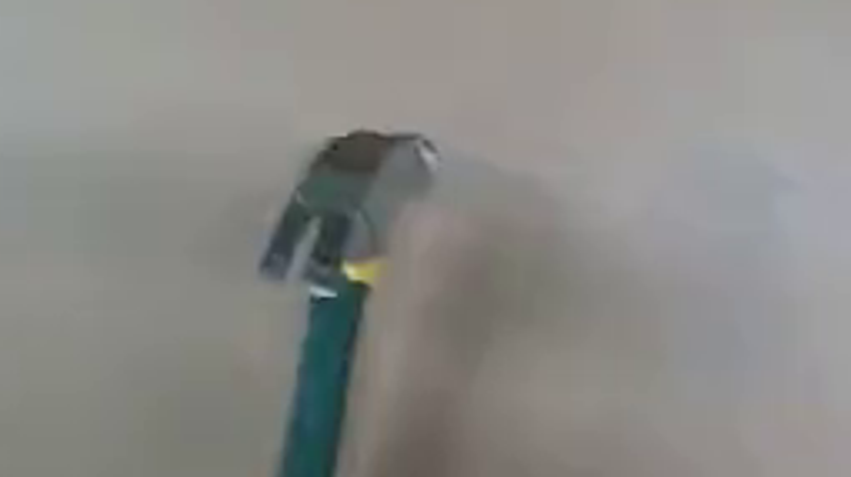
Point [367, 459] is 0 mm above the work surface.
